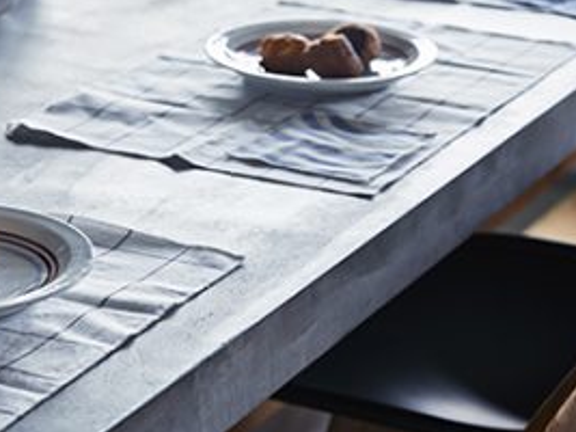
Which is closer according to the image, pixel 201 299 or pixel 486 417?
pixel 201 299

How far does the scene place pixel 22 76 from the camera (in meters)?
1.75

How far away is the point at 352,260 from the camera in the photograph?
1368mm

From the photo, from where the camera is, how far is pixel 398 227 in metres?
1.43

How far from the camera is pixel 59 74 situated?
1760 mm

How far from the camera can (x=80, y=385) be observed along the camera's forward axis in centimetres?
114

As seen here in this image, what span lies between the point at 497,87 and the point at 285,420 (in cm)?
112

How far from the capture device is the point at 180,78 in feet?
5.72

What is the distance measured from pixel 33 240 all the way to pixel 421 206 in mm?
317

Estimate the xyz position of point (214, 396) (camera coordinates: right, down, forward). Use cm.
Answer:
(-5, 11, 121)

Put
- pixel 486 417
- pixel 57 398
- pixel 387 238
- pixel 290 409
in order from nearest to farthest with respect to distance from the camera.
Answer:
pixel 57 398 → pixel 387 238 → pixel 486 417 → pixel 290 409

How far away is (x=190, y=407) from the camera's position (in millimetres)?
1181

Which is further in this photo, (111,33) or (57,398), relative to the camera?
(111,33)

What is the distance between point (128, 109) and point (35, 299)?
1.54ft

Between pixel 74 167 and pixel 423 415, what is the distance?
17.6 inches

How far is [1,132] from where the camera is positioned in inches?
62.8

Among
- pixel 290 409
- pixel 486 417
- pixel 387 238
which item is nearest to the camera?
pixel 387 238

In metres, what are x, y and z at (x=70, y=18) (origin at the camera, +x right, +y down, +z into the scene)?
(-0.22, -0.20, 1.96)

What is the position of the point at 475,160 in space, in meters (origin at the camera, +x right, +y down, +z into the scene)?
(0.15, -0.04, 1.57)

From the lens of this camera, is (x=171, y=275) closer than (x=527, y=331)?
Yes

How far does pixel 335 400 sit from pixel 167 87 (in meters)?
0.34

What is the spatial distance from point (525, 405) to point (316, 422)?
3.58ft

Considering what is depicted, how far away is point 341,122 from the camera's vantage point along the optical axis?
164 centimetres
